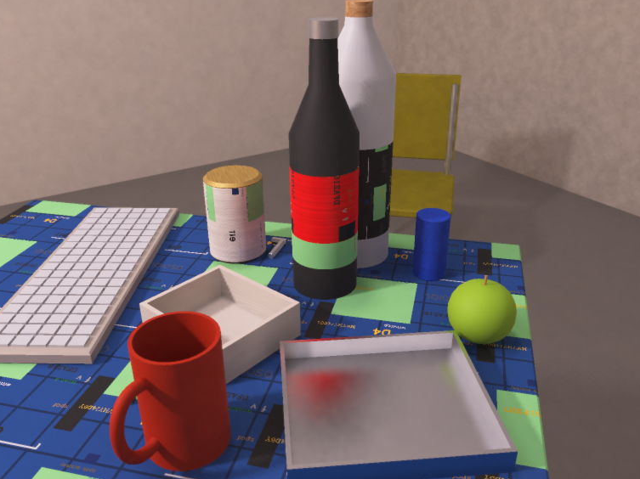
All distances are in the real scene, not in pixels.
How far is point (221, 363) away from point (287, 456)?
0.086m

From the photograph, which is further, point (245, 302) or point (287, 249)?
point (287, 249)

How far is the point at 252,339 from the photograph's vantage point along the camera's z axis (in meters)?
0.570

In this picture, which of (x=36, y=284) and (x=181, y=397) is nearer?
(x=181, y=397)

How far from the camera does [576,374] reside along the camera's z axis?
6.587ft

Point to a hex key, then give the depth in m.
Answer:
(278, 246), 0.793 m

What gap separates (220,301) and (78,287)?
16.5 centimetres

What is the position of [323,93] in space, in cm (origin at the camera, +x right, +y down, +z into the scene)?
(0.3, -14.7, 60.4)

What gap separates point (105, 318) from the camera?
2.076ft

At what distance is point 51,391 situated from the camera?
55.2cm

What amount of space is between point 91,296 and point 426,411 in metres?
0.387

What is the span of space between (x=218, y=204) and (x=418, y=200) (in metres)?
1.531

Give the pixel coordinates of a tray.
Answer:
(234, 314)

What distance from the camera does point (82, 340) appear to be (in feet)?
1.949

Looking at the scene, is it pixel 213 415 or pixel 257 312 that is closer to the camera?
pixel 213 415

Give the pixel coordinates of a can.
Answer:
[235,213]

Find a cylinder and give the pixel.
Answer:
(431, 244)

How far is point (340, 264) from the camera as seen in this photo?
67.3 cm

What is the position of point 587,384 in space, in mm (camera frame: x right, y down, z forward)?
(874, 473, 1961)

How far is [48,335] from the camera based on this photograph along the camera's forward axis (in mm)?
601

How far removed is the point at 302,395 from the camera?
21.25 inches
